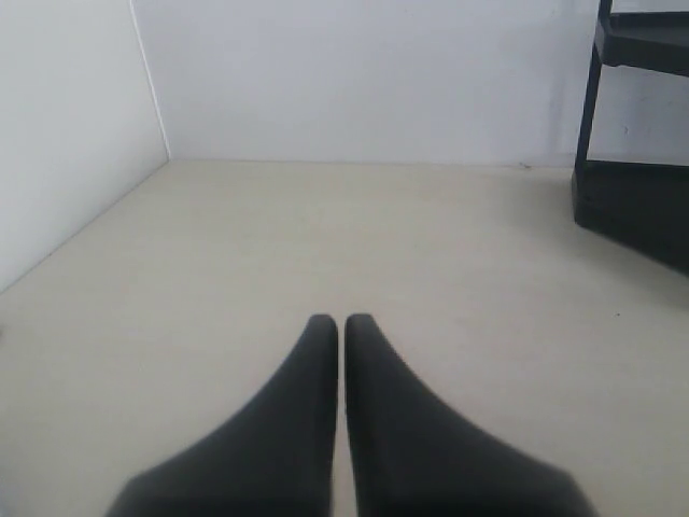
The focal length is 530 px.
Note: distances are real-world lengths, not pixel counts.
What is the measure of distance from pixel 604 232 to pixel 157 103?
612 mm

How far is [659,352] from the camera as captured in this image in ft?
1.25

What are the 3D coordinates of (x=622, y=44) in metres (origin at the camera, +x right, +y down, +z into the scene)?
(0.227, -0.153, 0.433)

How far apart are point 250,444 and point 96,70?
69.1 cm

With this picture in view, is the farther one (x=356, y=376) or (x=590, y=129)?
(x=590, y=129)

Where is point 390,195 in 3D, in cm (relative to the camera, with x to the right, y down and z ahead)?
(5.8, -4.7, 64.0)

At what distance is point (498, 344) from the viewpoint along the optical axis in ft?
1.33

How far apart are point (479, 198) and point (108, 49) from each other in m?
0.49

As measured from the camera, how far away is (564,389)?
1.187ft

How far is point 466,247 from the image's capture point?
1.721 ft

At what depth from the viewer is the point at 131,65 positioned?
2.360ft

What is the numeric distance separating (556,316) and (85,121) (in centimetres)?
56.3

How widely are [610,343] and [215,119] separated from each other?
0.58 m

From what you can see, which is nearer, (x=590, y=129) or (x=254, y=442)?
(x=254, y=442)

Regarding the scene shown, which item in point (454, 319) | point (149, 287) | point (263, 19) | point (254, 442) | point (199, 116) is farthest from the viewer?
point (199, 116)

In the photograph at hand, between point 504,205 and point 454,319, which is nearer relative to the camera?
point 454,319

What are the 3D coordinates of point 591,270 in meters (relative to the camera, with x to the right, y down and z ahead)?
(0.221, 0.032, 0.473)

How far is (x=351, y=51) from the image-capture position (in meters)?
0.66

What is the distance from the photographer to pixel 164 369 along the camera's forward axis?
16.11 inches

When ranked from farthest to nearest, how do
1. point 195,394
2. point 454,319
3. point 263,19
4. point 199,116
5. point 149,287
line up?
point 199,116
point 263,19
point 149,287
point 454,319
point 195,394

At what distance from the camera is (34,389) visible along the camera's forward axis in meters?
0.41

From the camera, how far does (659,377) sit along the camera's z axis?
0.36 metres

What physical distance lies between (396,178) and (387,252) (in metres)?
0.18
